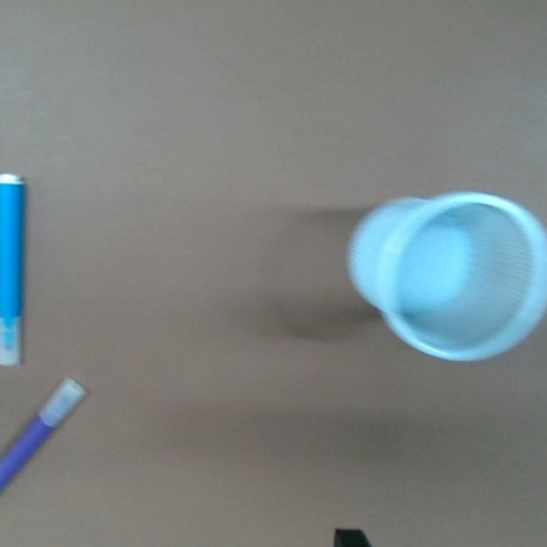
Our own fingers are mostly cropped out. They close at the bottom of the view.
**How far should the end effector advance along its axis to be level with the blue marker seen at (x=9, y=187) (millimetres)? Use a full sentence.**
Measured along the approach axis, the fingertips are short of the blue marker seen at (x=9, y=187) by 239 mm.

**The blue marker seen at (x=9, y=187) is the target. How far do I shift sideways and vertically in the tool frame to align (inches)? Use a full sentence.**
The in-plane displacement from the gripper axis to the blue marker seen at (x=9, y=187) amounts to 4.8 in left and 5.2 in up.

